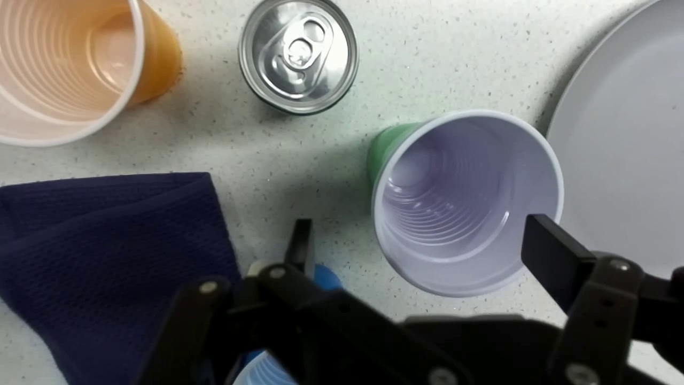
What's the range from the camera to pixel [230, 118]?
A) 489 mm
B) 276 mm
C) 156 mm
B

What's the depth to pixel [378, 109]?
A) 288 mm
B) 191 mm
A

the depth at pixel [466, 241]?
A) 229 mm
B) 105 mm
A

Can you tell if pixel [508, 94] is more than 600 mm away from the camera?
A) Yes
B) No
B

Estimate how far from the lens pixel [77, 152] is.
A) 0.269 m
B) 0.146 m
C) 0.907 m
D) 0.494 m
A

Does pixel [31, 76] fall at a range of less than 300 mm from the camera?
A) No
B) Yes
B

